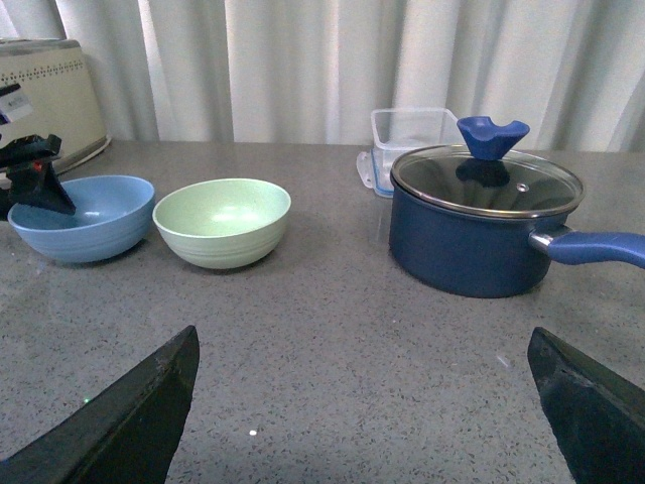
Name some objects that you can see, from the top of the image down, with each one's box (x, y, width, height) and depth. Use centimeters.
- clear plastic container: [357, 108, 107, 90], 73.9 cm
- blue cooking pot: [390, 117, 255, 180], 31.4 cm
- blue bowl: [7, 175, 148, 88], 47.1 cm
- green bowl: [152, 178, 139, 91], 45.4 cm

